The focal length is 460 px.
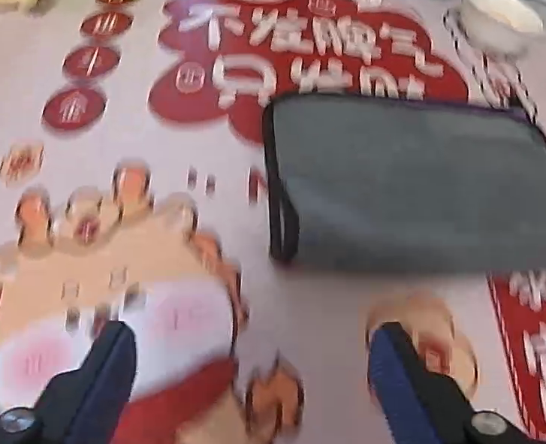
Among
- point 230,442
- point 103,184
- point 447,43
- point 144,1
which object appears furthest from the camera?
point 447,43

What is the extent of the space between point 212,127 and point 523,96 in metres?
0.37

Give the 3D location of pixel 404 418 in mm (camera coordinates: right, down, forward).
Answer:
(29, 43, 92)

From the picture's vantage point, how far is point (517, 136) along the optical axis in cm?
41.5

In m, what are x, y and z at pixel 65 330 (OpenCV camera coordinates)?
(-0.126, 0.067, 0.257)

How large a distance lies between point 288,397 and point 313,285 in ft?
0.26

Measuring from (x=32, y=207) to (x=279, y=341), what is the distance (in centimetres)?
19.7

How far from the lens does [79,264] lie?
0.28 meters

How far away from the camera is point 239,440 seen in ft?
0.78

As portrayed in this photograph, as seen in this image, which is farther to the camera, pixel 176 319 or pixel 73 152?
pixel 73 152

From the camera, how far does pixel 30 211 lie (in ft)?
0.98

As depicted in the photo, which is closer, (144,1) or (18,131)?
(18,131)

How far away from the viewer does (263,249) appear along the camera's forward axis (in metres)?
0.31

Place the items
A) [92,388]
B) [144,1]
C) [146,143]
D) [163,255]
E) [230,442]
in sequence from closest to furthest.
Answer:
[92,388]
[230,442]
[163,255]
[146,143]
[144,1]

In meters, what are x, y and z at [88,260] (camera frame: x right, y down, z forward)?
(-0.121, 0.026, 0.286)

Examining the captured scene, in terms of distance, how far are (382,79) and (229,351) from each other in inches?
12.32

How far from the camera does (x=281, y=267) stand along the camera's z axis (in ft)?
1.00

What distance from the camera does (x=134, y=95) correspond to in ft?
1.25

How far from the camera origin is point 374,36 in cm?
48.9

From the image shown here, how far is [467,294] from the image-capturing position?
1.026 feet

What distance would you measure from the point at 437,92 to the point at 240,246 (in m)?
0.28

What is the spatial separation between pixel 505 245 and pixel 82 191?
32.2cm

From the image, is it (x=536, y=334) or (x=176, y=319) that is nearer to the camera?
(x=176, y=319)
